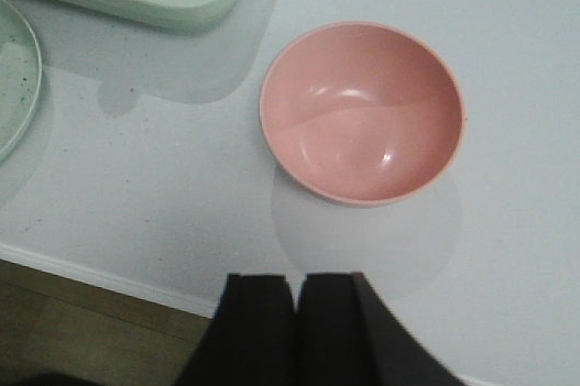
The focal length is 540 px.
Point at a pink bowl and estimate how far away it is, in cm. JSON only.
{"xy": [361, 107], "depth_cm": 40.6}
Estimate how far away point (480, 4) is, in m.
0.461
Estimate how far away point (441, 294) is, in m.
0.368
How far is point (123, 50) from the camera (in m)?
0.432
